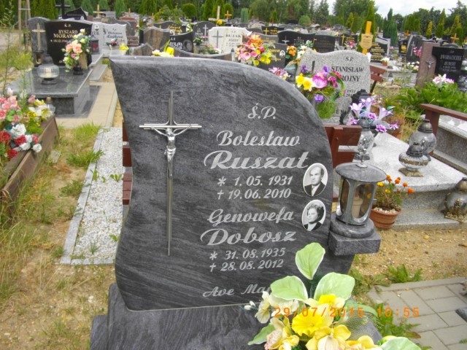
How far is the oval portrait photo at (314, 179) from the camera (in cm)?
150.4
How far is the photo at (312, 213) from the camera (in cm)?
153.8
